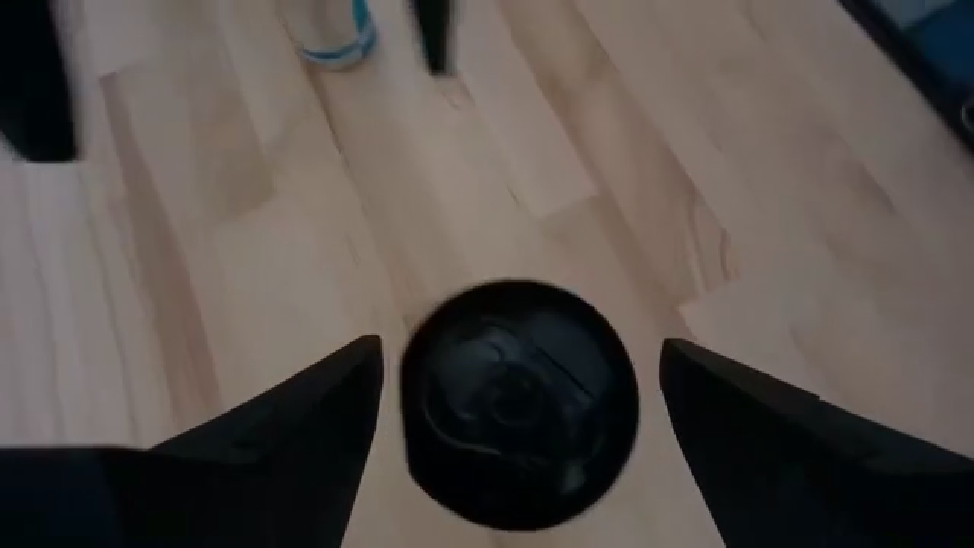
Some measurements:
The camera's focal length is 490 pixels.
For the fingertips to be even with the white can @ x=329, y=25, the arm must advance 260 mm.
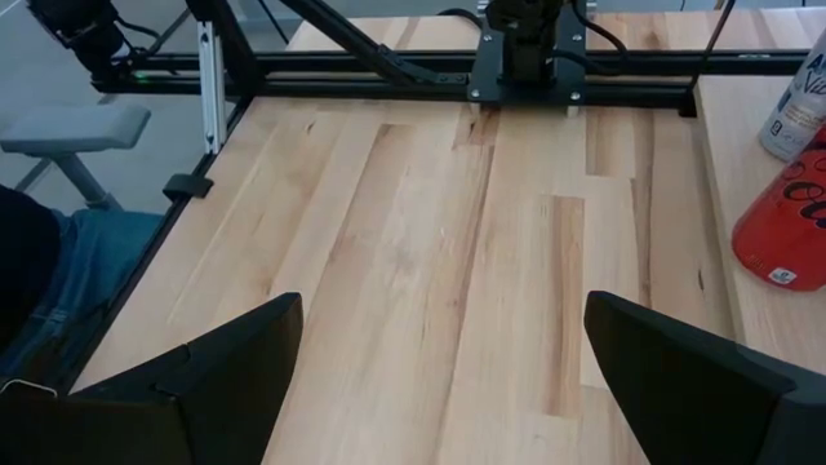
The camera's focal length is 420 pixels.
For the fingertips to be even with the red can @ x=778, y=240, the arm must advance 145 mm.
